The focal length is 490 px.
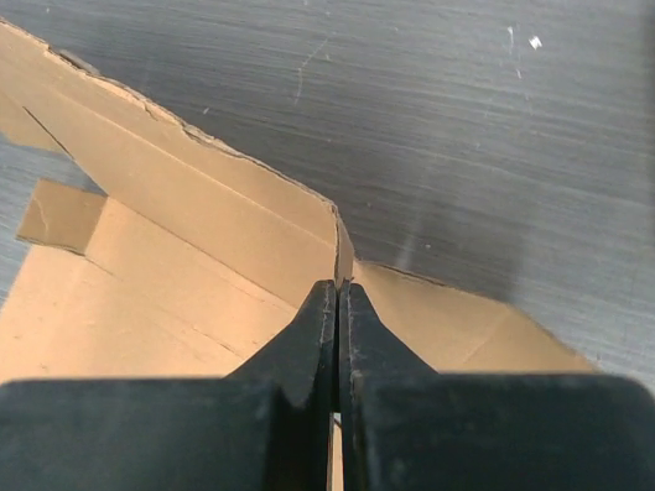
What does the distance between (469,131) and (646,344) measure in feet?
0.61

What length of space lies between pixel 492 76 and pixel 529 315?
17.3 cm

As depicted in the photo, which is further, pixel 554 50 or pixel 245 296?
pixel 245 296

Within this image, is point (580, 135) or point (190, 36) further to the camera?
point (190, 36)

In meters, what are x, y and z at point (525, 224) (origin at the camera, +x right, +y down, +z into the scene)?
(0.139, -0.015, 0.335)

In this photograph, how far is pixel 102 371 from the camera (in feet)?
1.40

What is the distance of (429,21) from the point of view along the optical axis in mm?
355

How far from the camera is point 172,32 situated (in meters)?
0.42

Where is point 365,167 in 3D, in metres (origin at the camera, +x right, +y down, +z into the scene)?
(0.029, -0.059, 0.368)

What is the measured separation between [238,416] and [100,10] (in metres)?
0.51

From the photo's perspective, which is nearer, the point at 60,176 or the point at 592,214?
the point at 592,214

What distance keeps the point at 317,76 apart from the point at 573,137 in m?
0.20

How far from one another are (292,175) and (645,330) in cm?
27.2

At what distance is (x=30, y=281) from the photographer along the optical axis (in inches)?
17.86

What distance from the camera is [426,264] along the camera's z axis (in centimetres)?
35.5

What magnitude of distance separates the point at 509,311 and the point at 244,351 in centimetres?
20.3

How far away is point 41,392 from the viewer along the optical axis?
0.04 m

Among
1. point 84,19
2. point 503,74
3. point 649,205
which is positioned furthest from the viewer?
point 84,19

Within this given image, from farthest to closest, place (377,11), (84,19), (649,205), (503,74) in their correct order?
1. (84,19)
2. (377,11)
3. (503,74)
4. (649,205)

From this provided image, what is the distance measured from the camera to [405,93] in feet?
1.18

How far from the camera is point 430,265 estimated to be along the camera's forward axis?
13.93 inches

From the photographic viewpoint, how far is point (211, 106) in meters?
0.41

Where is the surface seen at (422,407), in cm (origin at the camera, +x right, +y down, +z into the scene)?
(0.6, 1.1, 3.3)
